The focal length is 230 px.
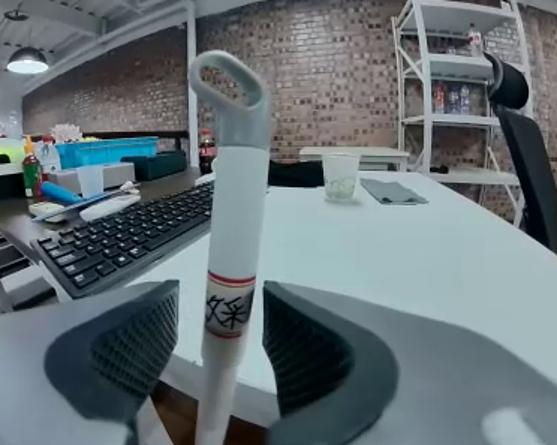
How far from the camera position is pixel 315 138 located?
2.167m

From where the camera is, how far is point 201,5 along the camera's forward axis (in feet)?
5.685

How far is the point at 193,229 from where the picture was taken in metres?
0.275

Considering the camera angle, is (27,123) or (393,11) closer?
(393,11)

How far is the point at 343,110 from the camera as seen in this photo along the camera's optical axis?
202.6cm

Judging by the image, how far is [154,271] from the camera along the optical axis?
20.5 centimetres

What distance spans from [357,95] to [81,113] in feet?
13.616

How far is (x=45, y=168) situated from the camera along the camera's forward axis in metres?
0.411

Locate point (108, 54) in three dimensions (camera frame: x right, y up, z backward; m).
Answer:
(-2.437, 2.446, -2.107)

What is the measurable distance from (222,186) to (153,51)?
3262 mm

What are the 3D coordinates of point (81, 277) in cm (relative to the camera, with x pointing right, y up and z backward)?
(-16.2, -5.7, -15.0)

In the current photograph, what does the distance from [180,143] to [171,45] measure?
4.236 feet

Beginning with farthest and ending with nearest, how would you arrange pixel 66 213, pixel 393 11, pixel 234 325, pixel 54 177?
pixel 393 11, pixel 54 177, pixel 66 213, pixel 234 325

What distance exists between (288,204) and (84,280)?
346mm

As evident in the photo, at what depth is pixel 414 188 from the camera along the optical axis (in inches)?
21.45

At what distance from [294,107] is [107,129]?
281.0 cm

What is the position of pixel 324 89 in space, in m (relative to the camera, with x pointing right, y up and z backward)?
(0.499, 1.251, -1.980)

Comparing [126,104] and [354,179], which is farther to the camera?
[126,104]

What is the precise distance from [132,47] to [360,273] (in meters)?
3.611

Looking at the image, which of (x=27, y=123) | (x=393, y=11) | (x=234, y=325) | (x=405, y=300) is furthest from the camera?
(x=27, y=123)

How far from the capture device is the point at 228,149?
0.094m

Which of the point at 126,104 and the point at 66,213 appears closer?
the point at 66,213

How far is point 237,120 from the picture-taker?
0.093m
